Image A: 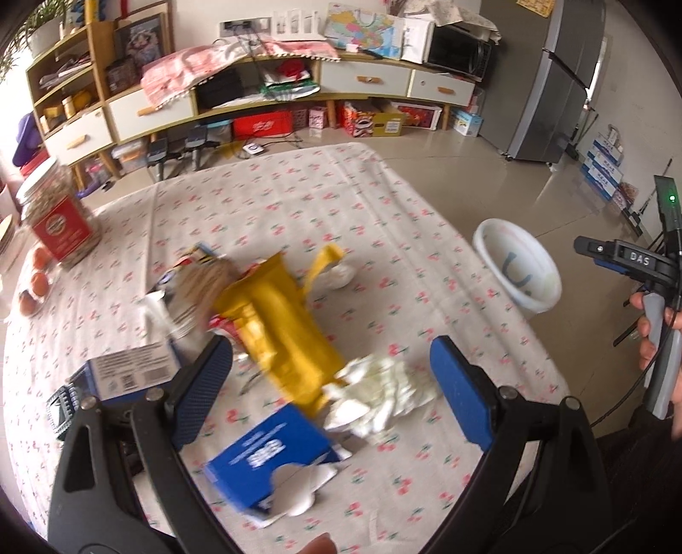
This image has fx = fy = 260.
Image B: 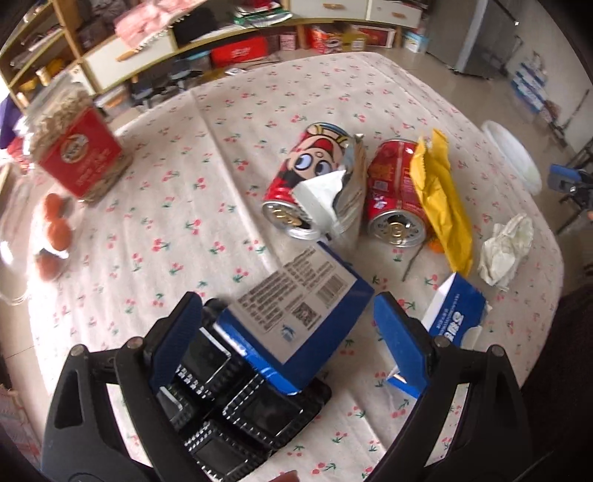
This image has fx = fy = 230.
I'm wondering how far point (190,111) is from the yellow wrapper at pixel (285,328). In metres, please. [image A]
1.089m

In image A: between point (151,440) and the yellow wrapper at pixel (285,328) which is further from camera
the yellow wrapper at pixel (285,328)

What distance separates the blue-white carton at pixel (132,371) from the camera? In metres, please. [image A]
0.155m

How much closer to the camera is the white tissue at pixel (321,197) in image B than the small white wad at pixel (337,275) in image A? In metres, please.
0.122m

